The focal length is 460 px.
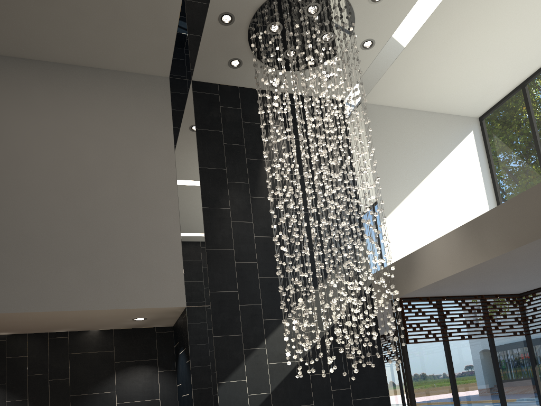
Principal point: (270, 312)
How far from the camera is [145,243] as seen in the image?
5498mm

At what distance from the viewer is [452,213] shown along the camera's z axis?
7.17 meters

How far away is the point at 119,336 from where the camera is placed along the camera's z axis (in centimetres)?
642

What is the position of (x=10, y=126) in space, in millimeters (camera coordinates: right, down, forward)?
(-3013, -2151, 5275)

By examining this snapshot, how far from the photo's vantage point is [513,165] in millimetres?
7233

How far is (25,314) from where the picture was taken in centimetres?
500

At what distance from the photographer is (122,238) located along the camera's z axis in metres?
5.42

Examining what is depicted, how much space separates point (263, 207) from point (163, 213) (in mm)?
1338

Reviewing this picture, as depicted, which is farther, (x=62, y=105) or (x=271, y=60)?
(x=62, y=105)

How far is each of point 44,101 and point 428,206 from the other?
547cm

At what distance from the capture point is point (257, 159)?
6239 mm

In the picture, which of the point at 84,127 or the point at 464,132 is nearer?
the point at 84,127

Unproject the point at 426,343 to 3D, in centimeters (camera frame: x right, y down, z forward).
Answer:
(223, 45, 649)

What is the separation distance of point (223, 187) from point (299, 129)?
136 cm

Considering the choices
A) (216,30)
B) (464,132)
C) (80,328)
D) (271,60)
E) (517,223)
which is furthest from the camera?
(464,132)

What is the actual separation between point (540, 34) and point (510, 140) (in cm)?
158

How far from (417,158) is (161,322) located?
4.68m

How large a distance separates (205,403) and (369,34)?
4.98 m

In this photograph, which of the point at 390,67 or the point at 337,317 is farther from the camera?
the point at 390,67

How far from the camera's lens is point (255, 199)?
6107 millimetres

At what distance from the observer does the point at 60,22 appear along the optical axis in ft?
16.6

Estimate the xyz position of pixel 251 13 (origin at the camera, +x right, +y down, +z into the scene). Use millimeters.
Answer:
(-221, -3419, 5213)

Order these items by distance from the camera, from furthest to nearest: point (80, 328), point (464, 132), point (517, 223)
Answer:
point (464, 132) → point (80, 328) → point (517, 223)
